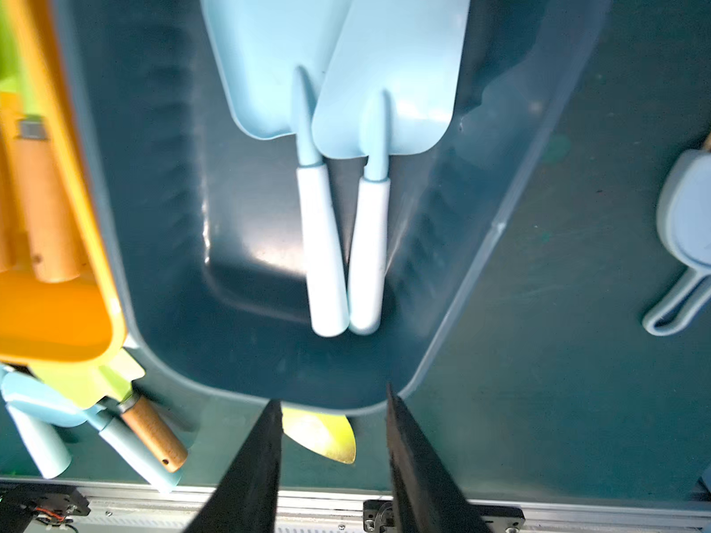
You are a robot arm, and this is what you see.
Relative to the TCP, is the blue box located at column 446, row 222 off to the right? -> yes
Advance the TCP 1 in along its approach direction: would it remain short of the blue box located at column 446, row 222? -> yes
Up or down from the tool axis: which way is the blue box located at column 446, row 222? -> up
